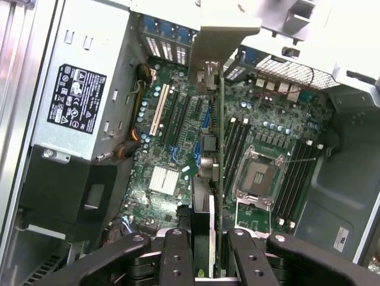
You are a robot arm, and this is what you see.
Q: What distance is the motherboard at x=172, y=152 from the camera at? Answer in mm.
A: 393 mm
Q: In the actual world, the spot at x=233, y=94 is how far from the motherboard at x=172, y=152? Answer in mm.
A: 142 mm
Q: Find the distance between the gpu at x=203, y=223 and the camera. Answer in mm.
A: 118 mm
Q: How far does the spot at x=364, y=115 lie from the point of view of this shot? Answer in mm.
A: 317 mm
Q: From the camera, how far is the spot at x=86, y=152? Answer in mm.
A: 253 mm
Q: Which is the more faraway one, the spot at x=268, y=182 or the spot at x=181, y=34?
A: the spot at x=268, y=182
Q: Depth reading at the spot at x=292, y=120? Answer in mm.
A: 402 mm
